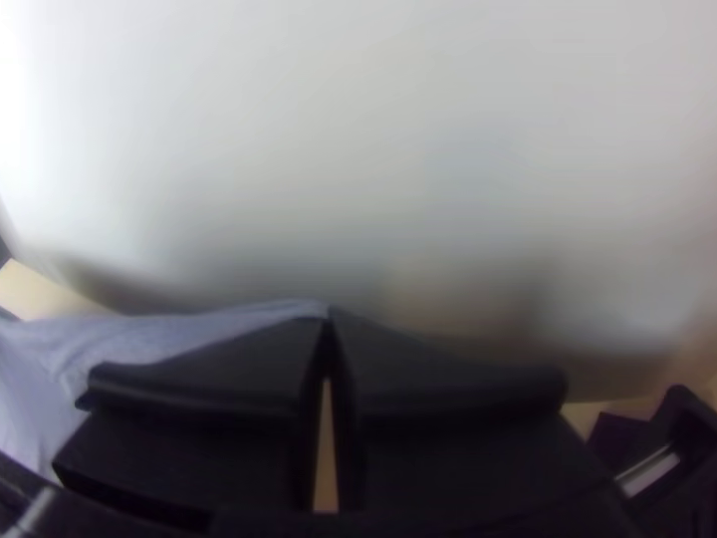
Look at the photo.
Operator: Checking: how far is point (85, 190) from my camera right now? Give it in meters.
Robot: 0.398 meters or so.
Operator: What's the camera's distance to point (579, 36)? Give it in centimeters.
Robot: Point (579, 36) sits about 16.0 centimeters away.
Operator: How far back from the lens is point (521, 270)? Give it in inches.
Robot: Maybe 12.3 inches.
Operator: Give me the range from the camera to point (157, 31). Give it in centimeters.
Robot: I'd estimate 21.5 centimeters.
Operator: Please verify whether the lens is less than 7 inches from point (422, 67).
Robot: No.
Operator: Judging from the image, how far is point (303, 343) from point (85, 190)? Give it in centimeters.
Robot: About 54.3 centimeters.
